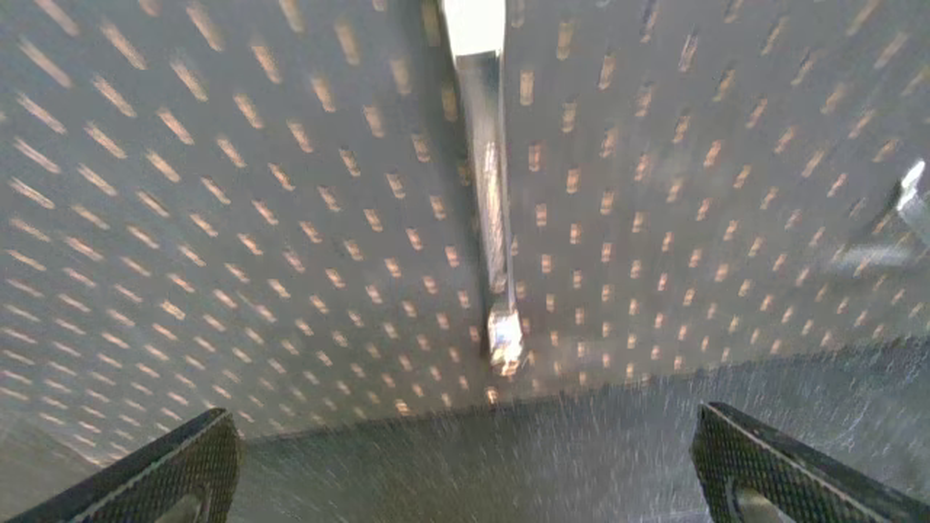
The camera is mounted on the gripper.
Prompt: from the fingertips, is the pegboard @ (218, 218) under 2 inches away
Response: no

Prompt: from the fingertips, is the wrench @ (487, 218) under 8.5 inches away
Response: yes

